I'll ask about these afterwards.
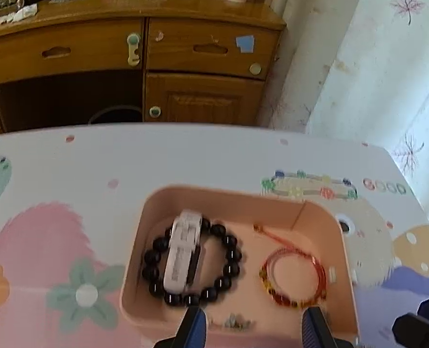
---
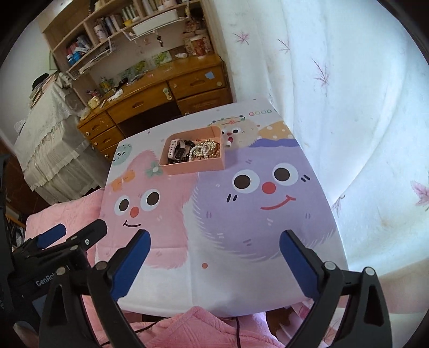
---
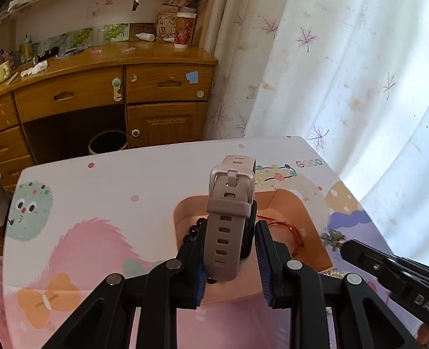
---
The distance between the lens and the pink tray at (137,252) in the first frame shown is 8.8 inches.
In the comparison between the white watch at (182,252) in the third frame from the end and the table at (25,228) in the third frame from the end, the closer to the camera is the white watch.
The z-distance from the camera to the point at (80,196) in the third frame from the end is 11.9 inches.
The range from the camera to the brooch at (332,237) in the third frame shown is 10.9 inches.
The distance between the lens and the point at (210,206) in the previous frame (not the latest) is 15.0 inches.
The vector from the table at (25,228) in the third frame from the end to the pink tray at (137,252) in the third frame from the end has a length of 5.7 inches.
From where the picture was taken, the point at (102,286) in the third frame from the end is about 9.2 inches away.
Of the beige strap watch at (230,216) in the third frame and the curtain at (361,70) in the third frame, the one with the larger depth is the curtain.
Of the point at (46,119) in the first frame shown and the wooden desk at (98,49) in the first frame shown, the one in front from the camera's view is the wooden desk at (98,49) in the first frame shown.
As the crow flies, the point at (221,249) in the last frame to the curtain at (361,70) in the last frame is 16.1 inches.
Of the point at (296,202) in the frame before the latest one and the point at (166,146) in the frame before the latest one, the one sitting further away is the point at (166,146) in the frame before the latest one.
